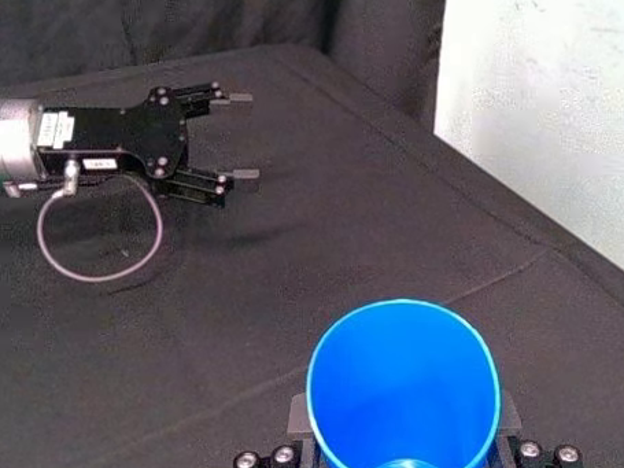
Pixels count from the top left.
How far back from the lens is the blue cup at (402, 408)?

19.4 centimeters

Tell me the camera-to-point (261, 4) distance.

80.6 centimeters

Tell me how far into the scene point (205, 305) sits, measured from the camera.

41.8 centimeters

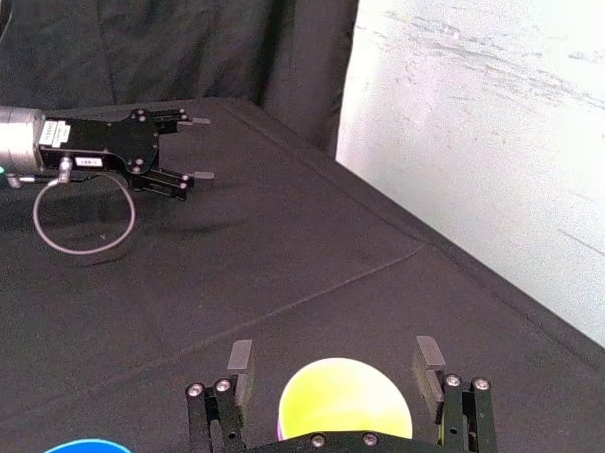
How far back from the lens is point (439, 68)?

73.8 centimeters

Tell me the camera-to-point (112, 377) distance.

29.0 centimeters

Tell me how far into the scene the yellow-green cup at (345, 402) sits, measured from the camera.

23.4 centimeters

